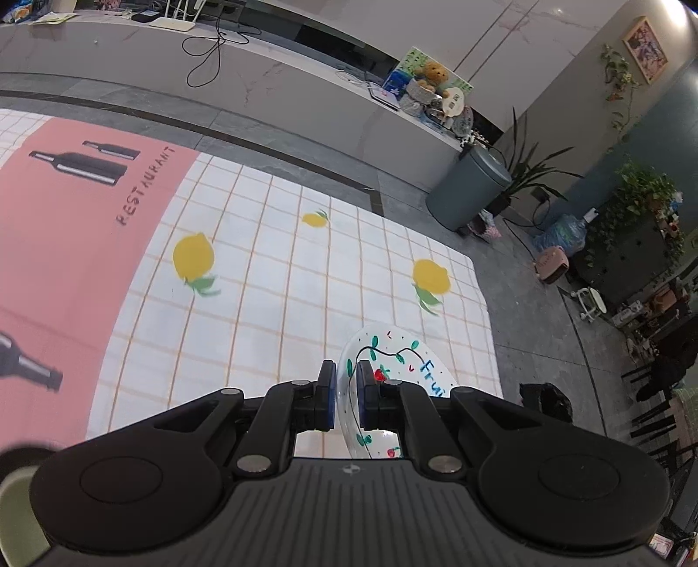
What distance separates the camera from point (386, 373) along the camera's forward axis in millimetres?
178

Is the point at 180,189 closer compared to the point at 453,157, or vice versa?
the point at 180,189

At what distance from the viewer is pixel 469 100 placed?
137.5 cm

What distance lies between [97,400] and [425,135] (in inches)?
57.98

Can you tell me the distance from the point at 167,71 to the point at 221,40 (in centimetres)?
25.4

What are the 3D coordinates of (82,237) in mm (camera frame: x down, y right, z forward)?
(-57, -280, 252)

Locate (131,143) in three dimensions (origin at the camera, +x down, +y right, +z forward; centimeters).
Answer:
(-20.8, -30.5, 34.4)

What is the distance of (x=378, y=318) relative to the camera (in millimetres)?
401

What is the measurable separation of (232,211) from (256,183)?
0.073m

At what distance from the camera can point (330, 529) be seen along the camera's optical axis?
0.043 metres

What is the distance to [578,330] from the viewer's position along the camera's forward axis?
179.4 centimetres

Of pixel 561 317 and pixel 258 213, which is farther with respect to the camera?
pixel 561 317

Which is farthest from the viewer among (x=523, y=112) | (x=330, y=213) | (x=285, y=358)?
(x=523, y=112)

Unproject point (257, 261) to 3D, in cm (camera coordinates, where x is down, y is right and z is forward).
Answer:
(-3.5, -10.4, 35.7)

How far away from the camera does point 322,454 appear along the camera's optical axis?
275 millimetres

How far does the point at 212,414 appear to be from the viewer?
3.08 inches

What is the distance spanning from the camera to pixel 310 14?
3.380 feet

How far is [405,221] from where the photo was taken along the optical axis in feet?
4.342

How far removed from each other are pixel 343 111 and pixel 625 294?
9.618 ft

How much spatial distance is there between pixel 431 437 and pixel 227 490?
0.154 ft

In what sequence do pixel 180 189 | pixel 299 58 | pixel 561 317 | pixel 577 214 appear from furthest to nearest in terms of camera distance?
1. pixel 577 214
2. pixel 561 317
3. pixel 299 58
4. pixel 180 189

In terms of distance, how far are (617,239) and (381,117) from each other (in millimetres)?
1944

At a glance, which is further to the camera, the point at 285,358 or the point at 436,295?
the point at 436,295
